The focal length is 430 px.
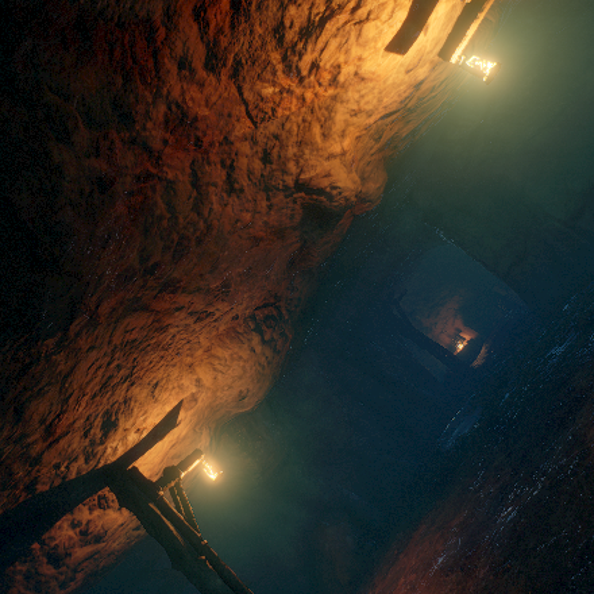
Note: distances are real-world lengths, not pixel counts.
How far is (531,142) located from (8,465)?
13954mm

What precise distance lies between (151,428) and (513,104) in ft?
38.5

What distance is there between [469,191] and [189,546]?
12.2 m

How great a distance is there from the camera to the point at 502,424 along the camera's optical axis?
30.7 feet

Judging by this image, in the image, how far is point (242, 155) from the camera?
543cm

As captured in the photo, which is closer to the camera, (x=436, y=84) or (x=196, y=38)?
(x=196, y=38)

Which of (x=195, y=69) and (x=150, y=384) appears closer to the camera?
(x=195, y=69)

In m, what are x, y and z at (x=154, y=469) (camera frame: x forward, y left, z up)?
(8.57, 2.99, -3.59)

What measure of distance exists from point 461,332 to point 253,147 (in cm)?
1975

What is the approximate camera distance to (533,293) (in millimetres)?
13273

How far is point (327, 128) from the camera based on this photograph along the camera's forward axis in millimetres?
6226

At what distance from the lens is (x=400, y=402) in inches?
604

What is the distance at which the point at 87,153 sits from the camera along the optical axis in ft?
11.3

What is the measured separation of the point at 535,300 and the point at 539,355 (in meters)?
2.74

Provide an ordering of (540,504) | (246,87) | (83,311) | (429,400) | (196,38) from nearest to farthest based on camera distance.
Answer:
(196,38) < (83,311) < (246,87) < (540,504) < (429,400)

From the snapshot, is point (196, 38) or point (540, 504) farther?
point (540, 504)

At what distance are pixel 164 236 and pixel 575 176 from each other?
37.0ft

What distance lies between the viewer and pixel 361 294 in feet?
50.0

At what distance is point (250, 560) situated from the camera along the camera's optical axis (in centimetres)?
1266

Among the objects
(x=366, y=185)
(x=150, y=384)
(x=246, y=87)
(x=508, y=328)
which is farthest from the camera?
(x=508, y=328)

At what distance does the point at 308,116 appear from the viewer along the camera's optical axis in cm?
578

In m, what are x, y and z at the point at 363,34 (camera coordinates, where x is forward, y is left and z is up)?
(5.15, -0.72, 2.97)

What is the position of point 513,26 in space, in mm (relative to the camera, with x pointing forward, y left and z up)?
(10571, -4750, 6035)
